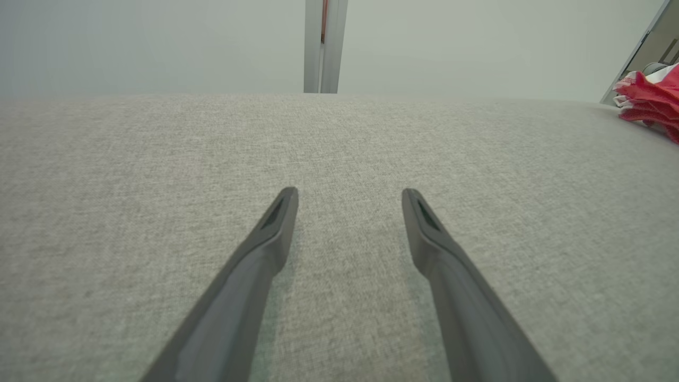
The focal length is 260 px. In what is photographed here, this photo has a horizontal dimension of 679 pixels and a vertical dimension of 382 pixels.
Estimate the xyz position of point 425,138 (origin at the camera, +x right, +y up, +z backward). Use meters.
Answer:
(0.063, 0.032, -0.187)

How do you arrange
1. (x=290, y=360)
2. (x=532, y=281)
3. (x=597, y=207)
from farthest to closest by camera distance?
(x=597, y=207)
(x=532, y=281)
(x=290, y=360)

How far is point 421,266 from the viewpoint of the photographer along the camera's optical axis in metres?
0.08

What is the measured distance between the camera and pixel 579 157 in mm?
198

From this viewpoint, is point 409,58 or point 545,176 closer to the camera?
point 545,176

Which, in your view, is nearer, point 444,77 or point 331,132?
point 331,132

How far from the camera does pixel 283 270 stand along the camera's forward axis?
0.09 metres

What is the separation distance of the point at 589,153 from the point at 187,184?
0.965ft

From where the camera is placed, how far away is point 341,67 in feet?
1.83

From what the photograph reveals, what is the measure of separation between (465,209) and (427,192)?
0.066 ft

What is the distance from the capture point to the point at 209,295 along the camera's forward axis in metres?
0.06

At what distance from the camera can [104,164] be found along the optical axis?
0.13 metres

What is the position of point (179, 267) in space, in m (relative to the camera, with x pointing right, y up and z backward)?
(-0.057, -0.030, -0.090)

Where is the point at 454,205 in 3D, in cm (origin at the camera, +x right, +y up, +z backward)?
(5.9, -1.2, -13.2)

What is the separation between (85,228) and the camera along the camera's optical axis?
97 millimetres

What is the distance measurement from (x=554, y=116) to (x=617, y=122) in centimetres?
11.3

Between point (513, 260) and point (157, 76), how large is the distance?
594 millimetres

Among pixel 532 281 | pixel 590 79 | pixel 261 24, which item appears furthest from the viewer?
pixel 590 79

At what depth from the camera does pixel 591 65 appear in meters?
0.74

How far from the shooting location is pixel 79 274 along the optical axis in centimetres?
8.3

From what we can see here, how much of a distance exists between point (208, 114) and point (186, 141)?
0.04 metres

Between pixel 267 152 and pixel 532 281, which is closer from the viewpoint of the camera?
pixel 532 281

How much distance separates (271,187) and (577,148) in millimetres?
251
